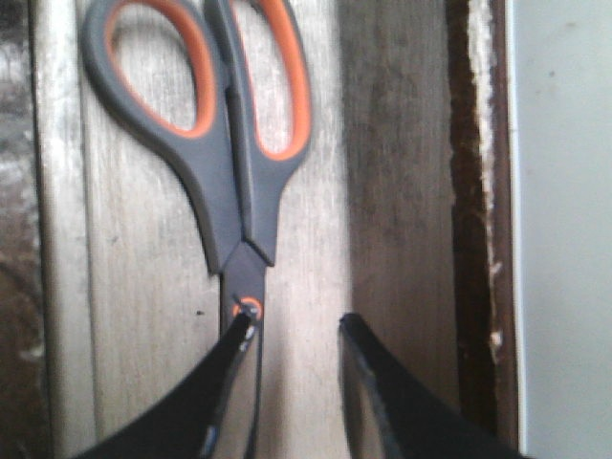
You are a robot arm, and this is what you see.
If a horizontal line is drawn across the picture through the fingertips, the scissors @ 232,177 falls above it.
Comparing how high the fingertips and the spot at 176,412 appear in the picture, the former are higher.
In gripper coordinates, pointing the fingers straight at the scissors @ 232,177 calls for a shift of 1in to the left and 1in up.
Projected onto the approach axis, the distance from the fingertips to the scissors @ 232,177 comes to 3in.
